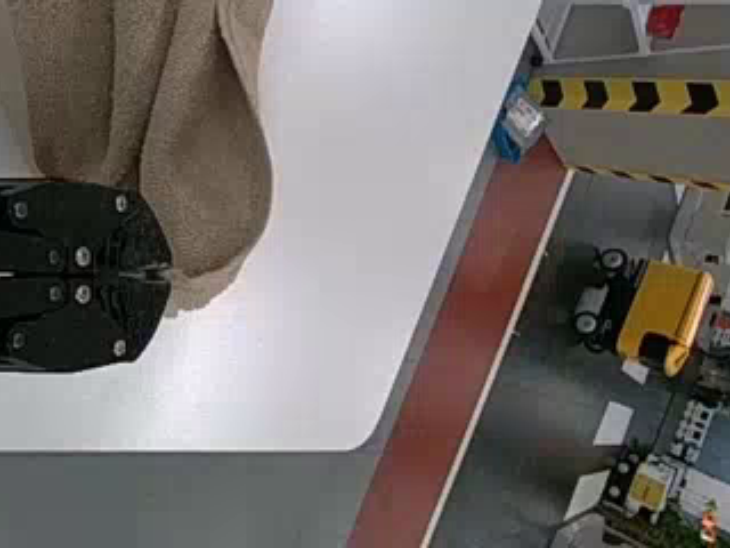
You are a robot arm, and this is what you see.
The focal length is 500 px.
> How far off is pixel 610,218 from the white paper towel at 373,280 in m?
White paper towel not found
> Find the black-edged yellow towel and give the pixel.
Not visible
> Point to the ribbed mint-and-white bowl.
Not in this picture
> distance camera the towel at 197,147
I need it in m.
Roughly 0.32 m
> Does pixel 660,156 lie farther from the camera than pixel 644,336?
No
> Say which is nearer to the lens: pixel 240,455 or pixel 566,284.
Pixel 240,455
